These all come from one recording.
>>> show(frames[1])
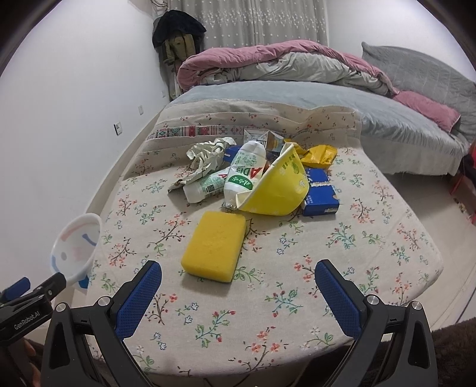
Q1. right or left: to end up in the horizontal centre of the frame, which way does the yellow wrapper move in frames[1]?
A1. left

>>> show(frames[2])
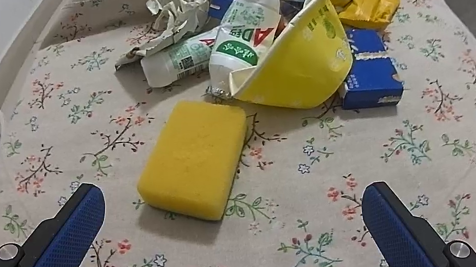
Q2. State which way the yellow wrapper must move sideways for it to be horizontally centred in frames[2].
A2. left

